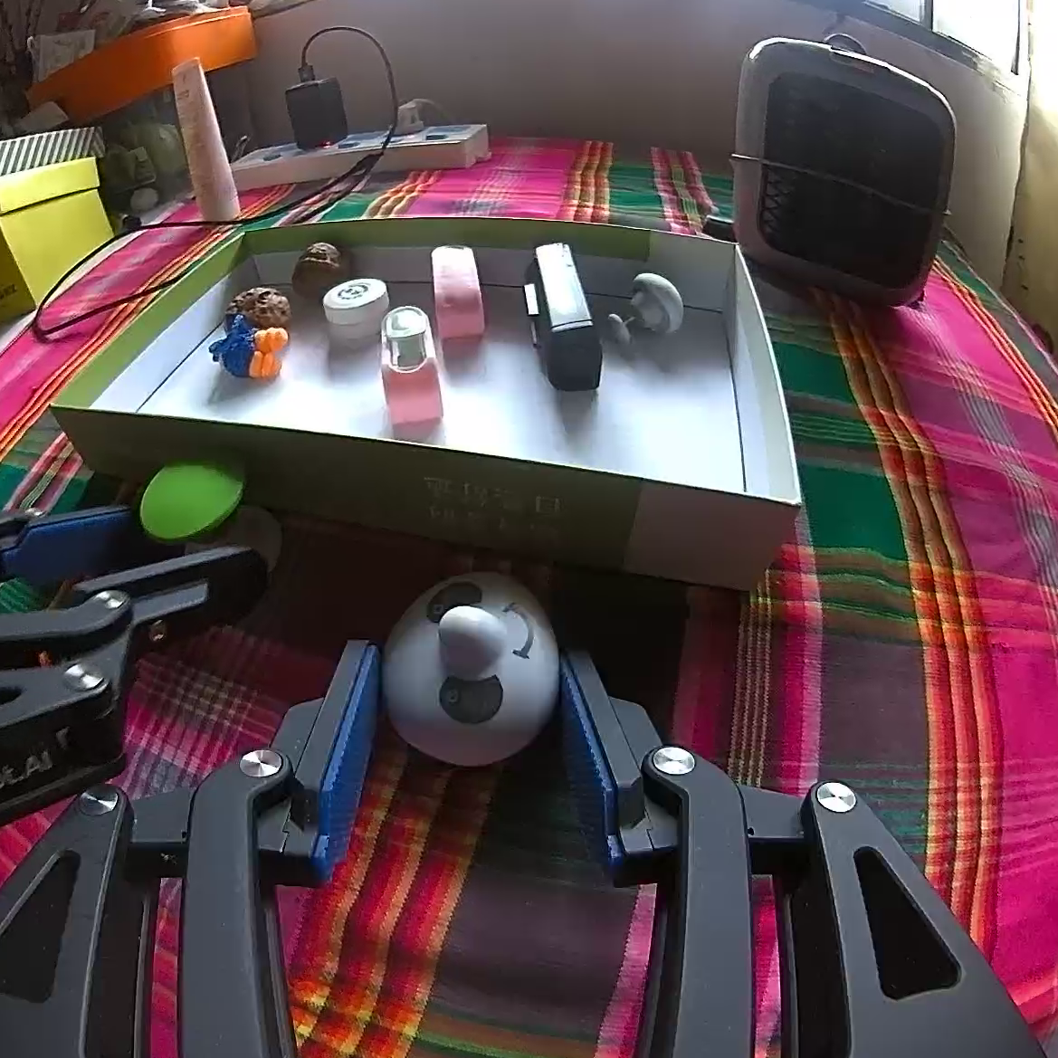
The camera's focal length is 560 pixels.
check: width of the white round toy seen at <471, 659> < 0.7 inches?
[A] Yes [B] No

[B] No

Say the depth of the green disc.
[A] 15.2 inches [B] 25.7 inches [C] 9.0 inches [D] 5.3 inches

[D] 5.3 inches

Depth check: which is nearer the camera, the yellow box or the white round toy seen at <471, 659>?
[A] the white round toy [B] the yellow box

[A] the white round toy

